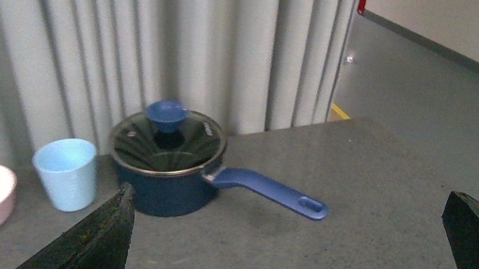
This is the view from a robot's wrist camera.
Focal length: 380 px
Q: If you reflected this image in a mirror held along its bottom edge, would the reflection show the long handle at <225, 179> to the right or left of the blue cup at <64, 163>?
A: Right
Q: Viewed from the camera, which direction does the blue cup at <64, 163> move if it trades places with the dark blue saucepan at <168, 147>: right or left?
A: Right
